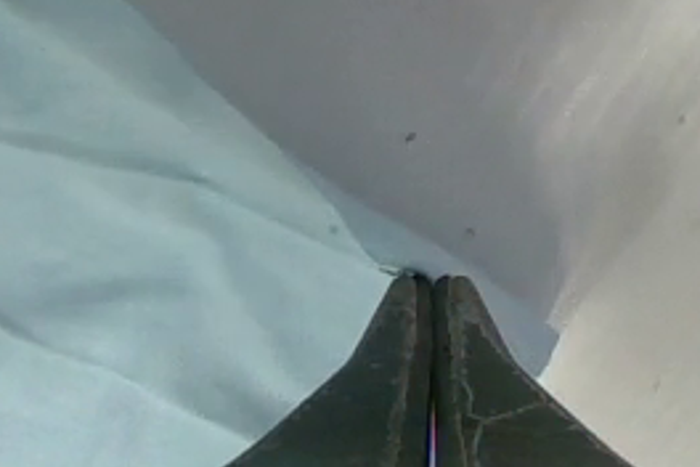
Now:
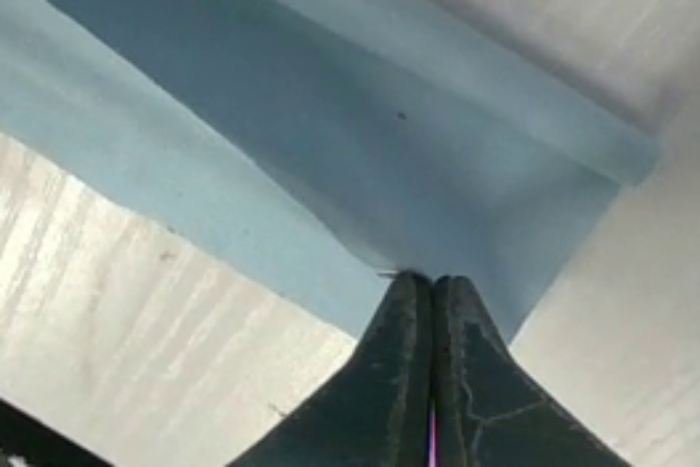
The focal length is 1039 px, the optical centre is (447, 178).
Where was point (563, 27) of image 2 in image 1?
hidden
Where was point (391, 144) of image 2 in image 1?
hidden
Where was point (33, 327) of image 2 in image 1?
out of view
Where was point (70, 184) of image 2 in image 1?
out of view
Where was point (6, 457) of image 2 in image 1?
out of view
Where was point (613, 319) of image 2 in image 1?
out of view
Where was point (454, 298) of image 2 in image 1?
on the gripper
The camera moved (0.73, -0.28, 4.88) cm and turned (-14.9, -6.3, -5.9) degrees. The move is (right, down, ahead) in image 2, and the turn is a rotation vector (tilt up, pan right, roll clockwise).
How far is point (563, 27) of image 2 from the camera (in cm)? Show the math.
Match in image 1: hidden, so can't triangulate
Depth ≈ 14.5 cm
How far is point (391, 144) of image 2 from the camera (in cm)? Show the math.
Match in image 1: hidden, so can't triangulate
Depth ≈ 15.9 cm
